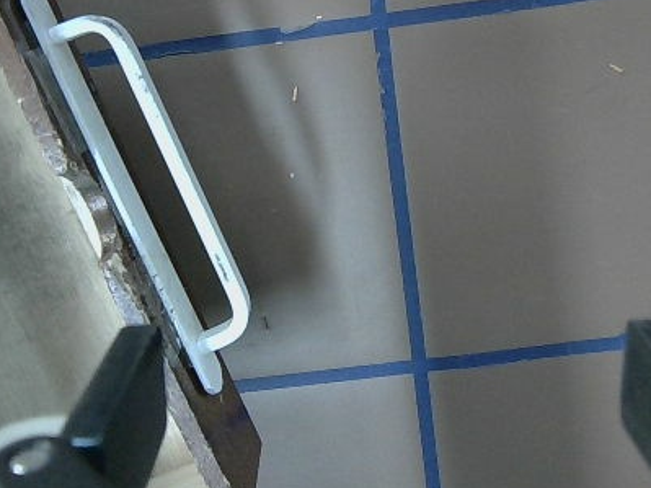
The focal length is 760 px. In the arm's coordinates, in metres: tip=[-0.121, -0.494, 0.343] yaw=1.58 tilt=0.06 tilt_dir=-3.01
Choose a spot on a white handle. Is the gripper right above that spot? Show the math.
White handle: at (54, 35)
Going straight down, the gripper lands at: (371, 136)
Error right in the picture: about -0.139 m
Error up in the picture: about 0.065 m
Picture right, in the arm's axes = (cos(yaw), sin(yaw)) = (cos(1.58), sin(1.58)) = (-0.009, 1.000)
Picture up, in the arm's axes = (-sin(yaw), cos(yaw)) = (-1.000, -0.009)
Move = error right * picture right + error up * picture up = -0.139 * (-0.009, 1.000) + 0.065 * (-1.000, -0.009) = (-0.064, -0.140) m
Goal = tip + move = (-0.121, -0.494) + (-0.064, -0.140) = (-0.185, -0.634) m
Distance to move = sqrt((-0.064)^2 + (-0.140)^2) = 0.154 m
Lined up (within 0.02 m)? 0.154 >= 0.02, so no
